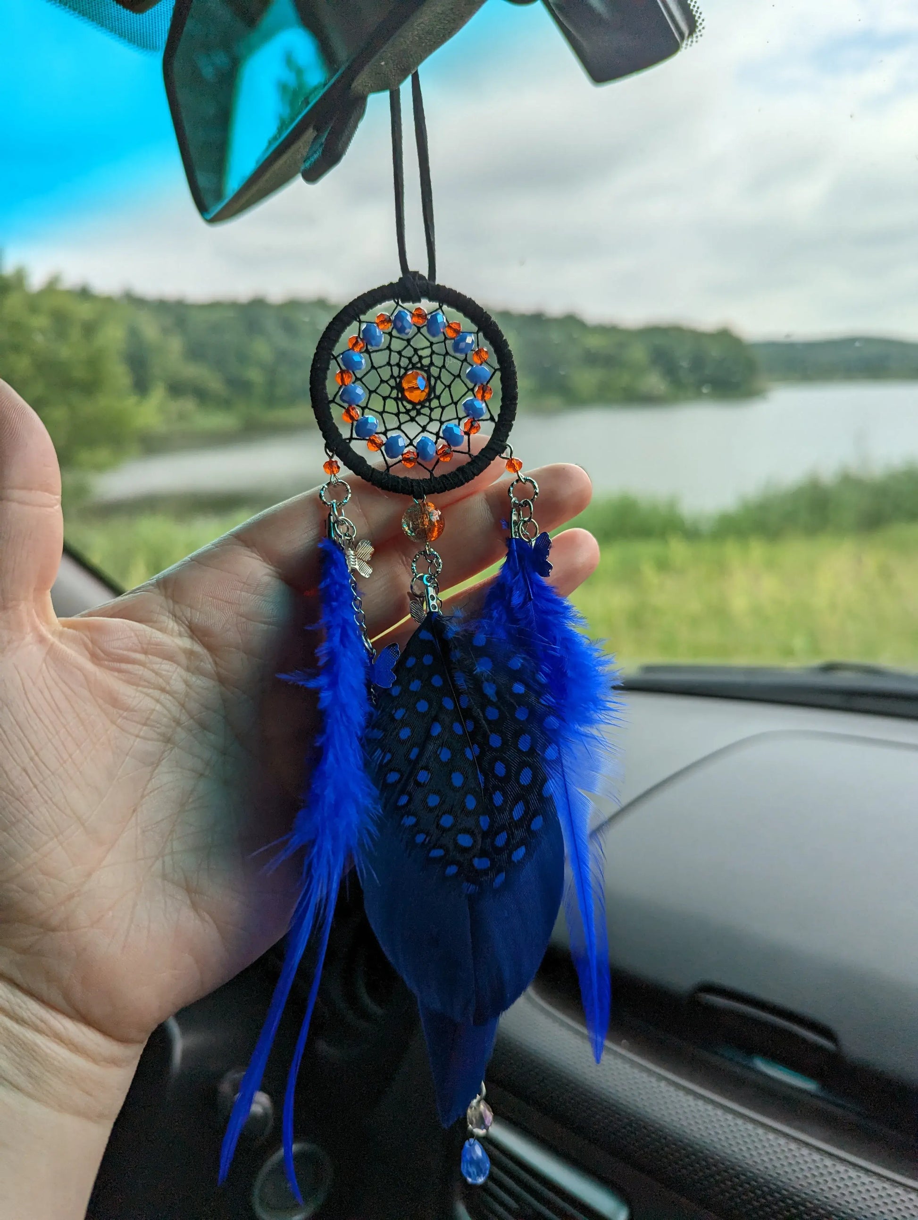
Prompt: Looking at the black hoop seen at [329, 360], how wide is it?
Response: That'd be about 5.0 centimeters.

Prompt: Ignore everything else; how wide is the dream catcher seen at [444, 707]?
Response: 6.9 centimeters

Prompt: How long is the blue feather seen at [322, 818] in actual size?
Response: It comes to about 14.8 centimeters.

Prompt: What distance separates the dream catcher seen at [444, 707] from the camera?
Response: The dream catcher seen at [444, 707] sits about 32.3 centimeters away.

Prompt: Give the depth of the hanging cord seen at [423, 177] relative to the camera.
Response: The hanging cord seen at [423, 177] sits about 33.8 centimeters away.

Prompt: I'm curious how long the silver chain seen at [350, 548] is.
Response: Approximately 4.6 centimeters.

